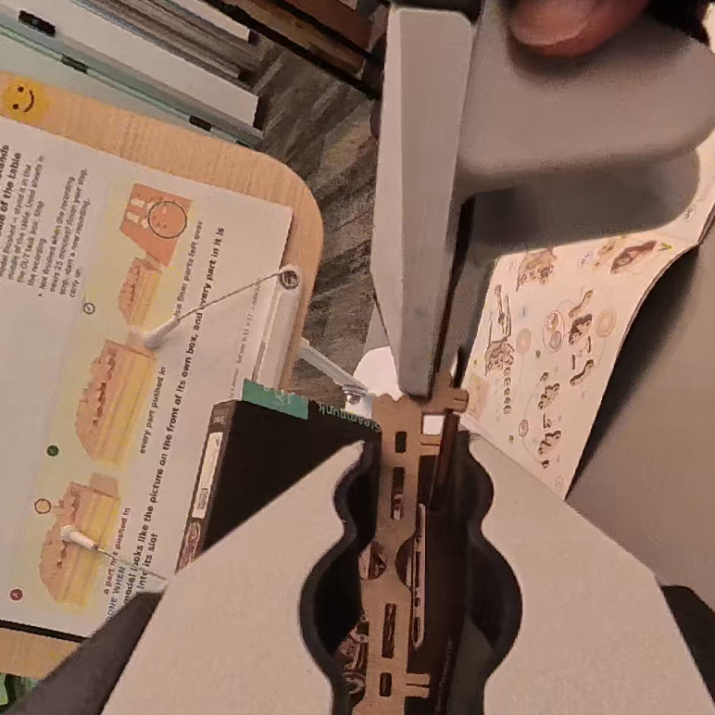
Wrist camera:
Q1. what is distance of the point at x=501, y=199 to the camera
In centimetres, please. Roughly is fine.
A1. The camera is separated from the point at x=501, y=199 by 17 centimetres.

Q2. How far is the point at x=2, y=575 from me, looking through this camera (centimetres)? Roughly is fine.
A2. Along the camera's viewing axis, the point at x=2, y=575 is 44 centimetres out.

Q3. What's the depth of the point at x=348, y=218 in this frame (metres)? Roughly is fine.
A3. The point at x=348, y=218 is at a depth of 2.94 metres.

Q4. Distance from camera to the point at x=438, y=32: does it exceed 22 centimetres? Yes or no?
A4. No

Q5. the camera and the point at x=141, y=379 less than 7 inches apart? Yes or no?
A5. No

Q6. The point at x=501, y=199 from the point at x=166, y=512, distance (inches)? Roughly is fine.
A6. The distance separating the point at x=501, y=199 and the point at x=166, y=512 is roughly 13 inches.

